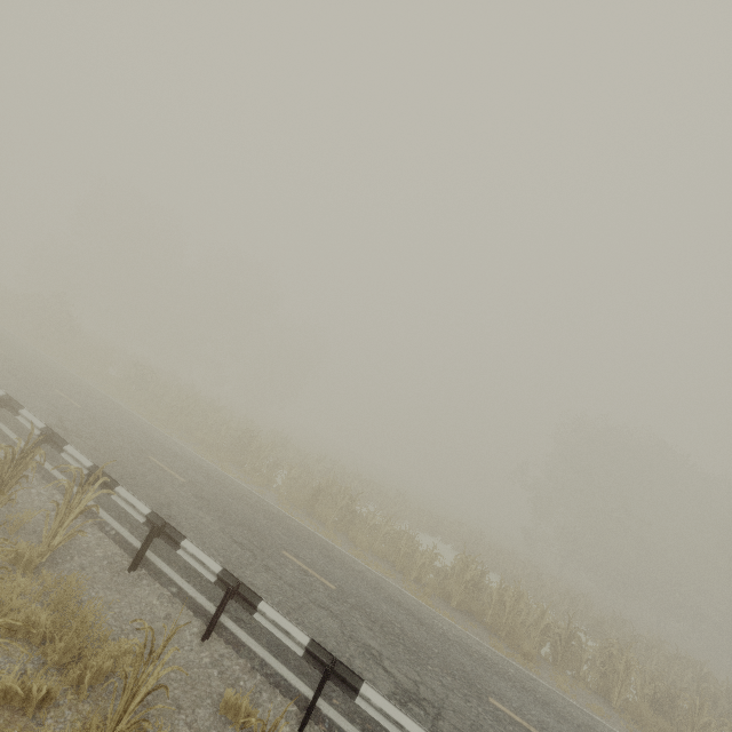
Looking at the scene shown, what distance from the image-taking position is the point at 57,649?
423cm

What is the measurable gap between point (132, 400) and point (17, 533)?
1646 centimetres

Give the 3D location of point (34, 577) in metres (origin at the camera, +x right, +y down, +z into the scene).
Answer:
(-5.02, 3.20, 5.55)

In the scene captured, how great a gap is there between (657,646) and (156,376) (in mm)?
32667

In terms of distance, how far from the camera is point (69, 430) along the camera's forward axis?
1120 cm

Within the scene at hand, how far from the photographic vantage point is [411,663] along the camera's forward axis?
7828 mm

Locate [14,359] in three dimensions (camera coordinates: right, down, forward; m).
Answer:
(-15.23, -0.27, 15.85)

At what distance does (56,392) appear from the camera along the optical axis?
14.2 m

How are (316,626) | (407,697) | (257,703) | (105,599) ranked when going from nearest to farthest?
(257,703)
(105,599)
(407,697)
(316,626)

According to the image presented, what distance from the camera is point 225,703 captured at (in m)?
4.92

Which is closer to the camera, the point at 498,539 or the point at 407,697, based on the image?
the point at 407,697

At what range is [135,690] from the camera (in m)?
3.88

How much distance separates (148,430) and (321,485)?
8.13 m

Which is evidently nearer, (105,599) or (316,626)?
(105,599)

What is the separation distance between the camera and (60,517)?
6.00 metres

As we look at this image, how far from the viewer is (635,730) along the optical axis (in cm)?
1095

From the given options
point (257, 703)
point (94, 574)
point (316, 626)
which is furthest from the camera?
point (316, 626)

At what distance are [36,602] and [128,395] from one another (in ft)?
62.8

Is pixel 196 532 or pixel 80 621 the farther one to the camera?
pixel 196 532
